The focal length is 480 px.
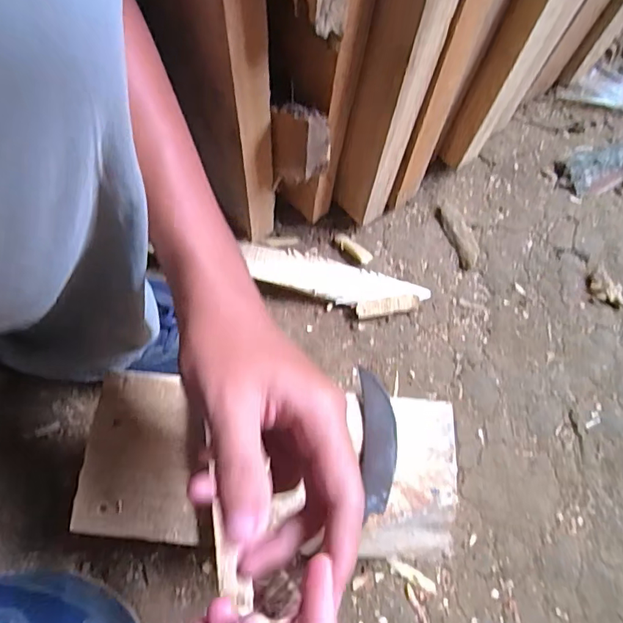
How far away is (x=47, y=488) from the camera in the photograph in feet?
1.562

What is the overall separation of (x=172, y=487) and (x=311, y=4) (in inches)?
13.00

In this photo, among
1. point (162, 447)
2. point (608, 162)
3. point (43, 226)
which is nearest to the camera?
point (43, 226)

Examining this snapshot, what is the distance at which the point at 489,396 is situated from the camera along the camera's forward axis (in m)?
0.497

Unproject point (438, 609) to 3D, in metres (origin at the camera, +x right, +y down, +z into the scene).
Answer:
(0.117, 0.273, 0.443)

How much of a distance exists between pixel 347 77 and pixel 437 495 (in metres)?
0.325

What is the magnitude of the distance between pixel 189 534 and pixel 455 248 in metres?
0.392

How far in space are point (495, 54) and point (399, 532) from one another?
1.326ft

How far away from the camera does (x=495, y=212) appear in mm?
556

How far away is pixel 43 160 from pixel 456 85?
373 mm

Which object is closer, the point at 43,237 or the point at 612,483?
the point at 43,237

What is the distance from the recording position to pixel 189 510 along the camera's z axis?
0.348 meters

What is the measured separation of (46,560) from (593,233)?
2.151 feet

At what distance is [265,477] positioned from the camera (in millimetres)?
188

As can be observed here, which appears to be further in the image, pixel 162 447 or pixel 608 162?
pixel 608 162

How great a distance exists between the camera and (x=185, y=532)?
343 millimetres

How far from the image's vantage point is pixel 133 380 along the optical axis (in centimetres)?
36.9

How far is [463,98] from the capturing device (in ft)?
1.548

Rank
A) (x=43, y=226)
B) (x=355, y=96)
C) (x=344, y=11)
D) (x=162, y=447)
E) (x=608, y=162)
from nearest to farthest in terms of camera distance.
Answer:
(x=43, y=226)
(x=344, y=11)
(x=162, y=447)
(x=355, y=96)
(x=608, y=162)

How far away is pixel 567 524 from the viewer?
1.517 feet

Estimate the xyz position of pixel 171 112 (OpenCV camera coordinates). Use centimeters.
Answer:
(-7.5, -10.6, 25.9)

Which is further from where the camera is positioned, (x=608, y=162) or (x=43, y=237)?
(x=608, y=162)

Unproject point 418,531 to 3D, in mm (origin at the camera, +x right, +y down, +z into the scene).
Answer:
(78, 162, 357)
